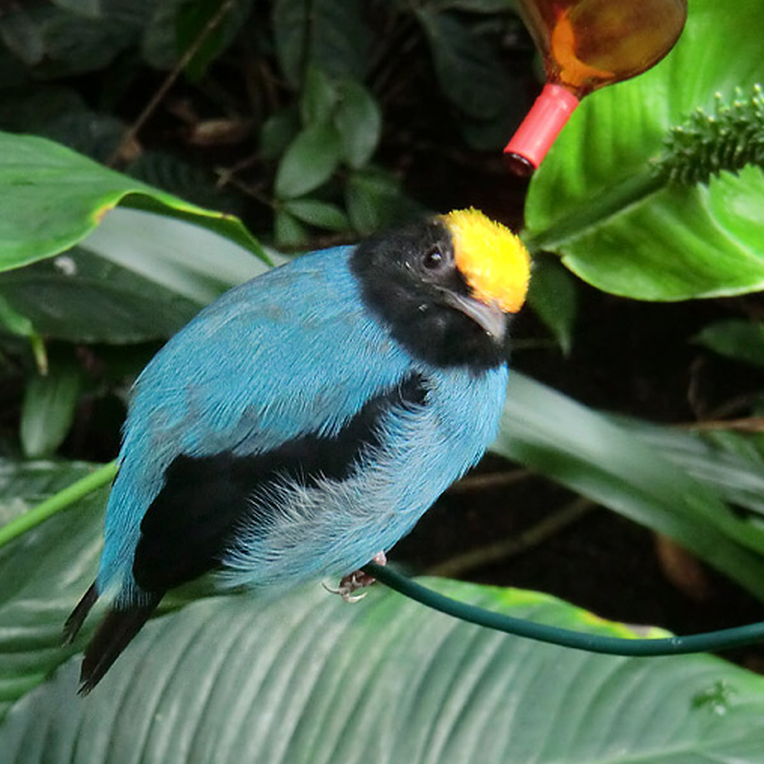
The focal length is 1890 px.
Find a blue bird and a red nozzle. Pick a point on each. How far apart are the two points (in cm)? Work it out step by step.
Blue bird: at (309, 421), depth ≈ 36.8 cm
Red nozzle: at (540, 128), depth ≈ 35.2 cm
Offset across the image ≈ 6.9 cm
Depth offset = 36.8 - 35.2 = 1.6 cm
Distance = sqrt(offset across the image^2 + depth offset^2) = sqrt(6.9^2 + 1.6^2) = 7.1 cm
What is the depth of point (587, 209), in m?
0.448
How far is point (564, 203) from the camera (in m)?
0.451
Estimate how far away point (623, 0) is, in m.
0.346
